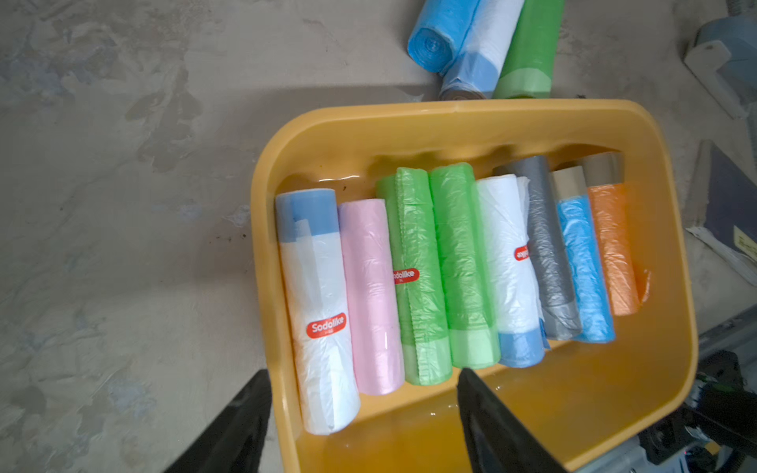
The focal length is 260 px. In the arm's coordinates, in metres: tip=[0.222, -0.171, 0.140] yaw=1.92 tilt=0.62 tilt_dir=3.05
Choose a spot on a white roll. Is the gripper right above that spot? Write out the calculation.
White roll: at (320, 311)
Spot straight below the gripper: (330, 323)
Gap right in the picture ≈ -0.007 m
Gap up in the picture ≈ 0.008 m
Picture right, in the arm's axes = (cos(yaw), sin(yaw)) = (cos(1.92), sin(1.92)) = (-0.342, 0.940)
Picture up, in the arm's axes = (-sin(yaw), cos(yaw)) = (-0.940, -0.342)
Move = gap right × picture right + gap up × picture up = -0.007 × (-0.342, 0.940) + 0.008 × (-0.940, -0.342) = (-0.005, -0.009) m
Goal = tip + move = (0.222, -0.171) + (-0.005, -0.009) = (0.217, -0.180) m
Length of the move = √((-0.005)² + (-0.009)²) = 0.010 m
Lined up (within 0.02 m)? 0.010 < 0.02, so yes
